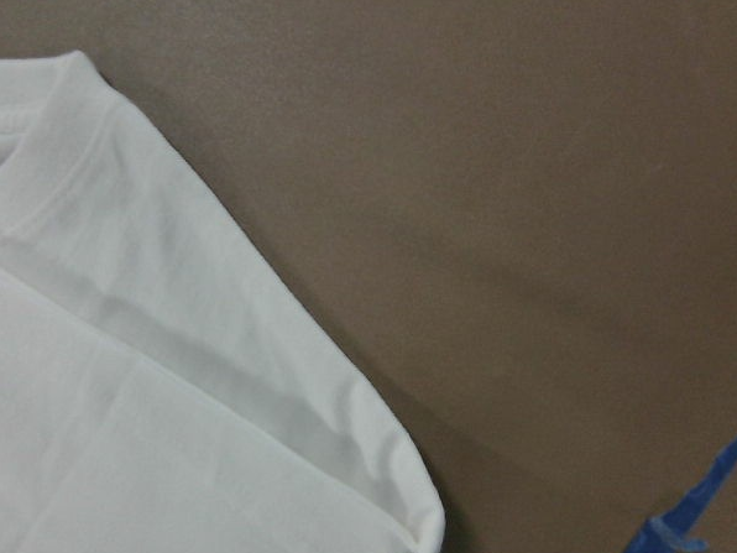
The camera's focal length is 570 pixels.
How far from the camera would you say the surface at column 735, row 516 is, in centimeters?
Around 14.9 centimeters
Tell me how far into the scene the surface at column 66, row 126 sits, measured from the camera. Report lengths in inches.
Around 7.9 inches
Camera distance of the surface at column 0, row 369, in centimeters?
Around 19.1 centimeters
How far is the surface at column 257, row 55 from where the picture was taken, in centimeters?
Around 19.2 centimeters
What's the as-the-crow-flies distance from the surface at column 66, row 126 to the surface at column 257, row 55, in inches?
Around 2.8 inches
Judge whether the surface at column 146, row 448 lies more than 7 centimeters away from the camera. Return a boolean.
True
